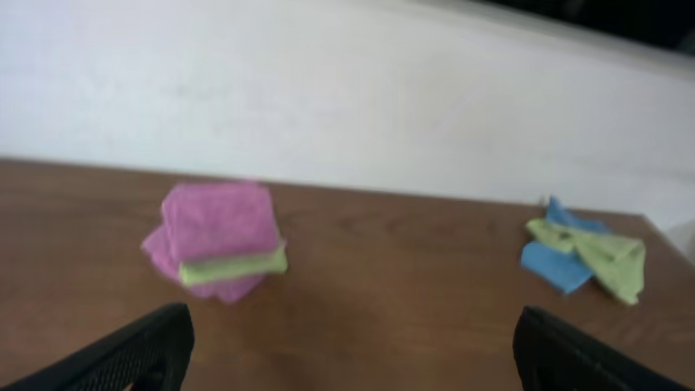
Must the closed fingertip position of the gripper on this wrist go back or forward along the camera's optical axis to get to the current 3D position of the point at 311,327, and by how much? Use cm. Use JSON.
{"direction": "forward", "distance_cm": 41.8}

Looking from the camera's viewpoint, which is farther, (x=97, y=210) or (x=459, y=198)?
(x=459, y=198)

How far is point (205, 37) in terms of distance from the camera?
561 millimetres

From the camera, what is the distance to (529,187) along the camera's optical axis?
880 millimetres

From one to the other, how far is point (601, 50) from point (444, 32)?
329 millimetres

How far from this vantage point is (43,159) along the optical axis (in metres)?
0.623

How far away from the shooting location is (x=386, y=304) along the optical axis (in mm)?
571

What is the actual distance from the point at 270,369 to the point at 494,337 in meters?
0.361

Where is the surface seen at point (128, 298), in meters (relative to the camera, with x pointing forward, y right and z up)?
(0.480, -0.305, -0.140)

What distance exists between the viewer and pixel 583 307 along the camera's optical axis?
0.670 meters

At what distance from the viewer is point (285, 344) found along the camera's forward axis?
0.486 meters

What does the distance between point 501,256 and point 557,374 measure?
696 millimetres

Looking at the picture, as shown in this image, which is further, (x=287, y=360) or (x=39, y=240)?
(x=39, y=240)

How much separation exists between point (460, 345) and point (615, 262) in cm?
40.5

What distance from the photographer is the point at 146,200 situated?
1.983 ft

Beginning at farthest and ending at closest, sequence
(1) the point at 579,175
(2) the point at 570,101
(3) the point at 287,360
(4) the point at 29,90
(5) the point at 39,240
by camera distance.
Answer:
(1) the point at 579,175 → (2) the point at 570,101 → (4) the point at 29,90 → (5) the point at 39,240 → (3) the point at 287,360

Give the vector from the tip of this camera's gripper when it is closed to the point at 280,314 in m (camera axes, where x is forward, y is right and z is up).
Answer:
(0.421, -0.101, -0.140)

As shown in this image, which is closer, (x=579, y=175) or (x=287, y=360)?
(x=287, y=360)

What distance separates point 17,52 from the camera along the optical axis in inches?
20.99

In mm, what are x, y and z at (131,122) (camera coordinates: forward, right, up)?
(622, -388, 131)

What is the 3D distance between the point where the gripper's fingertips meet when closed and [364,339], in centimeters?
46.0

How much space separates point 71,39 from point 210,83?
0.669 feet

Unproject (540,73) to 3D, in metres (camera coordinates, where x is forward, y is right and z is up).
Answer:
(0.689, 0.373, 0.241)

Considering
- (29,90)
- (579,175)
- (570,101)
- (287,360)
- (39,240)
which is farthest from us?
(579,175)

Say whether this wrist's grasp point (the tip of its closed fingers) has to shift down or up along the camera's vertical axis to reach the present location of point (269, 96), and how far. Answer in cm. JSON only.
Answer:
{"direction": "up", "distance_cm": 21.3}

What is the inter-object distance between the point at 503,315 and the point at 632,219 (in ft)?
2.014

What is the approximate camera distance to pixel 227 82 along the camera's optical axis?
23.93 inches
